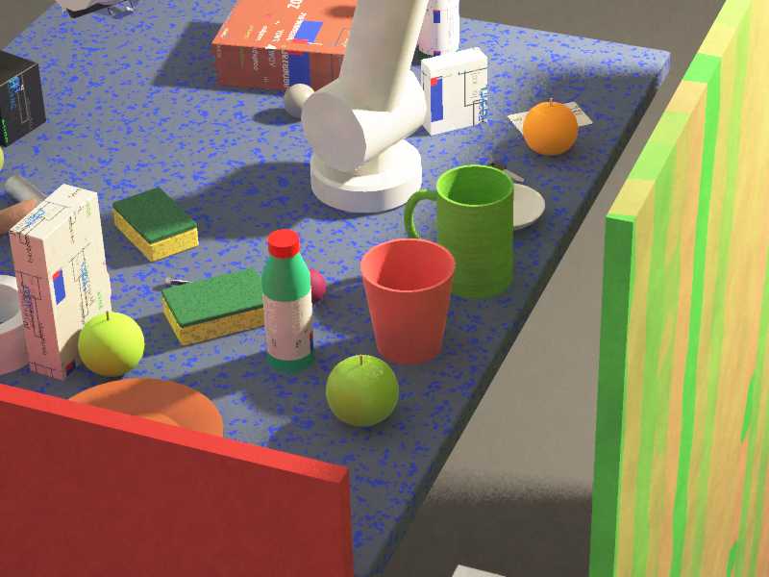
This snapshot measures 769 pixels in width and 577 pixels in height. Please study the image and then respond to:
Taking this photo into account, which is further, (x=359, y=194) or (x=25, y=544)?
(x=359, y=194)

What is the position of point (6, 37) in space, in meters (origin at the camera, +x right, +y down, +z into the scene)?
(-0.743, -0.492, 3.989)

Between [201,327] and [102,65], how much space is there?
596 millimetres

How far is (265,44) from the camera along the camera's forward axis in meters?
2.410

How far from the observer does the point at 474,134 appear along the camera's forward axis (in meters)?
2.341

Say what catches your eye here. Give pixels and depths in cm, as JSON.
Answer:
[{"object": "sponge", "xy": [155, 224], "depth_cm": 214.8}, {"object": "cup", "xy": [401, 311], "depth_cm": 193.8}]

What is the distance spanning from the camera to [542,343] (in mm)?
3132

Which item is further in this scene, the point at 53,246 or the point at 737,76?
the point at 53,246

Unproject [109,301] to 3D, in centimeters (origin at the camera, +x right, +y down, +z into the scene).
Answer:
(-27.4, 1.3, 202.0)

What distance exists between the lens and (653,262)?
4.982ft

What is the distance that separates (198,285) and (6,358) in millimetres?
208

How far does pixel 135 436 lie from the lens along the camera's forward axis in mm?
1654

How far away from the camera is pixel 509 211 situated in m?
2.037

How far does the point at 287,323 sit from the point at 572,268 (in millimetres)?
1407

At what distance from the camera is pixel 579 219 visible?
2.217 m

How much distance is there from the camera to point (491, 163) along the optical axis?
228.2 cm

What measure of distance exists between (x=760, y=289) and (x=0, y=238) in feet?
2.650

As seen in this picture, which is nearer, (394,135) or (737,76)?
(737,76)
